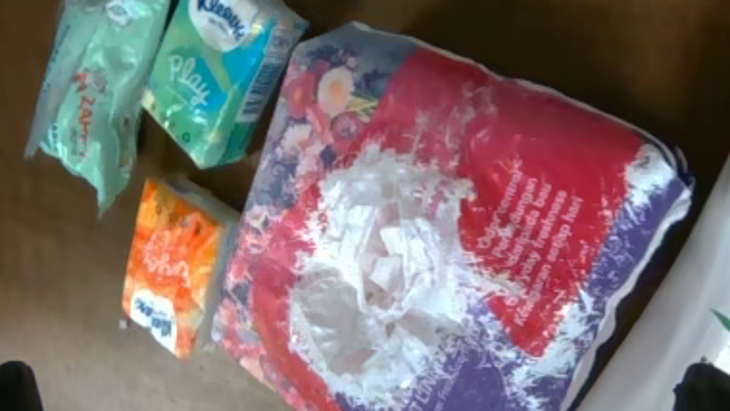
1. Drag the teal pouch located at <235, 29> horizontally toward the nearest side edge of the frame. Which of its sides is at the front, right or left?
Left.
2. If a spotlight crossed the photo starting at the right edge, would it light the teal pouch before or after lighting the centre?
After.
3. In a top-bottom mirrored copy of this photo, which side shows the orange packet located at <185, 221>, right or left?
Left.
